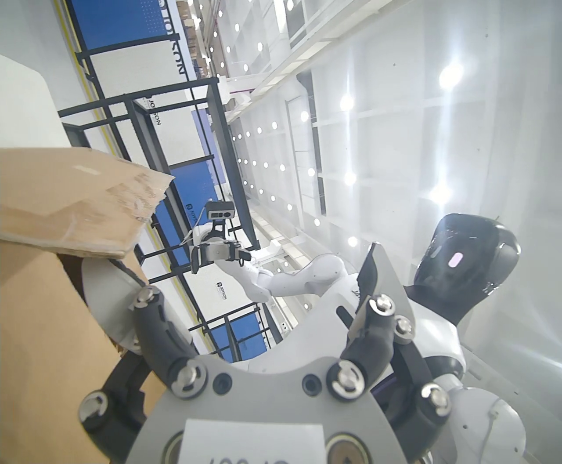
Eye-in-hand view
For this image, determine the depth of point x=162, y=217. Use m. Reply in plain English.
Point x=162, y=217 has a depth from the camera of 2.90 m.

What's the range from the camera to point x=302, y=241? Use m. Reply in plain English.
Looking through the camera, point x=302, y=241 is about 7.33 m away.

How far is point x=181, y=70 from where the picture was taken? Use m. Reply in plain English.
The distance between the lens and point x=181, y=70 is 2.42 m.

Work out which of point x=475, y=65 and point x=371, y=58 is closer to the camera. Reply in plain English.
The nearer to the camera, of point x=475, y=65 and point x=371, y=58, is point x=475, y=65.

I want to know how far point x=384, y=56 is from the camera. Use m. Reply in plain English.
Point x=384, y=56 has a depth from the camera of 4.39 m.

